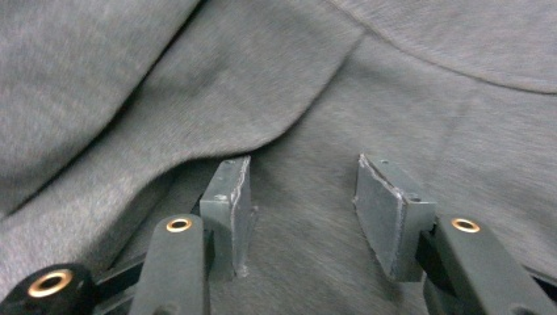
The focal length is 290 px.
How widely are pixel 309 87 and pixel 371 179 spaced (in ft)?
0.179

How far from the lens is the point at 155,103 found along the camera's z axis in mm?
122

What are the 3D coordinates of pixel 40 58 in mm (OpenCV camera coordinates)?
(-87, -36, 104)

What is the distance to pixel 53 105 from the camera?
4.17 inches

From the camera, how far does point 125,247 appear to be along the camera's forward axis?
4.16 inches

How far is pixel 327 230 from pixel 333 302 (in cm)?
3.2

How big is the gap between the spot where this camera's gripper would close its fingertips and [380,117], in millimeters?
42

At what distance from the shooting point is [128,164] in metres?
0.107

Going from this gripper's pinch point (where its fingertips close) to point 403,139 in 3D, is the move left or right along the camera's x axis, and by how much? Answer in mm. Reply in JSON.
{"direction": "right", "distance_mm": 40}

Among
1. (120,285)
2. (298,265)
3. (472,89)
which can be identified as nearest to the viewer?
(120,285)

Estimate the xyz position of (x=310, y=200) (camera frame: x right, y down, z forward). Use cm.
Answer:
(1.2, 1.6, 10.4)

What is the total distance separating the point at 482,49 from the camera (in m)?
0.142

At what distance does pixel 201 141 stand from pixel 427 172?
8.4 cm

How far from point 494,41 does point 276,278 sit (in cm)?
16.1

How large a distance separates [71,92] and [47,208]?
43mm

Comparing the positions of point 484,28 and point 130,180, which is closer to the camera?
point 130,180

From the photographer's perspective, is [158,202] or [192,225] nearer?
[192,225]

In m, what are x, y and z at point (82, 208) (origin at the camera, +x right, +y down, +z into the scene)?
(-0.068, 0.018, 0.099)

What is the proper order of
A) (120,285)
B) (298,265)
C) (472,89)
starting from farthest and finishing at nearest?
(472,89) > (298,265) > (120,285)

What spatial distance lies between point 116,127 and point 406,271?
0.120 metres

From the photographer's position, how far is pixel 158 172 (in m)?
0.103

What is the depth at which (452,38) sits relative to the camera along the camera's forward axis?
14.3cm

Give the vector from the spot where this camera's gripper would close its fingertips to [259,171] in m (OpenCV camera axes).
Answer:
(-0.016, -0.001, 0.000)

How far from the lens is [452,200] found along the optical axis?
97 mm

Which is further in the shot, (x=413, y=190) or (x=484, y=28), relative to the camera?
(x=484, y=28)

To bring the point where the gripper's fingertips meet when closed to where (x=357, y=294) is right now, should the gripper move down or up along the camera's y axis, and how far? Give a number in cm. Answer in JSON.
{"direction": "down", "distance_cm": 3.7}

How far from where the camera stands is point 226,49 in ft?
0.419
